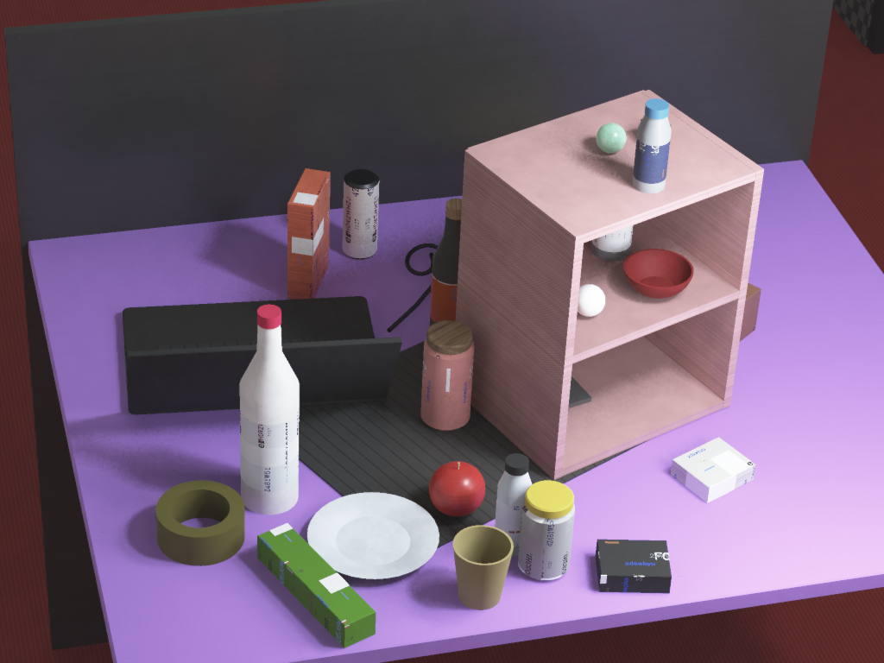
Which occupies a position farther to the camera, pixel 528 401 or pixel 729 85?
pixel 729 85

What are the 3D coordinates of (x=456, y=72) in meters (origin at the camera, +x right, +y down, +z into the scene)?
(0.022, -0.397, 3.600)

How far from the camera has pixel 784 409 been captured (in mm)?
3318

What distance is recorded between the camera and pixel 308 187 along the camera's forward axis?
342.4 centimetres

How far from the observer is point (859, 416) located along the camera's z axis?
3.31m

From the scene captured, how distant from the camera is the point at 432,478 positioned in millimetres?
3080

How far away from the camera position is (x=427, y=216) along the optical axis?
3684 millimetres

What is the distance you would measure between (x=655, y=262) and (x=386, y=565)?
22.54 inches

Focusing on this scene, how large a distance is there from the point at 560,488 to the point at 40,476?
3.923ft

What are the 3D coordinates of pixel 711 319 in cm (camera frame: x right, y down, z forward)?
(37.5, -1.6, 326.5)

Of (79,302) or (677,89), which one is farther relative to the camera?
(677,89)

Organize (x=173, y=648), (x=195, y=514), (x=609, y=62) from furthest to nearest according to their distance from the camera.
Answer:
(x=609, y=62) → (x=195, y=514) → (x=173, y=648)

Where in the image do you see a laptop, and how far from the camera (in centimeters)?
(227, 366), 310.2 centimeters

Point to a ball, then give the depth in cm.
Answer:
(590, 300), 309.8 cm

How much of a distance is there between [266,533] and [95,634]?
117.9cm

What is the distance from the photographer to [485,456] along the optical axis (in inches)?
126.01

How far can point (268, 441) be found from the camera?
3.02m

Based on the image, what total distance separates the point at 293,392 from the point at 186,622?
12.63 inches

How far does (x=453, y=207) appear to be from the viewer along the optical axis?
3.28m
